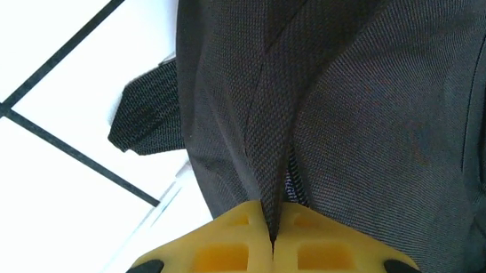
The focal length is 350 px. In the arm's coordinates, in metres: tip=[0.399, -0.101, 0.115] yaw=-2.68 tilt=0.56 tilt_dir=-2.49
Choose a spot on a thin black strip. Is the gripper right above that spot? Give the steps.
Thin black strip: pixel (14, 116)
Spot straight below the gripper: (199, 143)
Error right in the picture ≈ -0.061 m
Error up in the picture ≈ 0.005 m
Picture right, in the arm's axes = (cos(yaw), sin(yaw)) = (cos(-2.68), sin(-2.68)) = (-0.895, -0.445)
Picture up, in the arm's axes = (-sin(yaw), cos(yaw)) = (0.445, -0.895)
Move = error right · picture right + error up · picture up = -0.061 · (-0.895, -0.445) + 0.005 · (0.445, -0.895) = (0.057, 0.023) m
Goal = tip + move = (0.399, -0.101) + (0.057, 0.023) = (0.456, -0.078) m
Length of the move = √(0.057² + 0.023²) = 0.061 m
Lined up (within 0.02 m)? 0.061 ≥ 0.02, so no
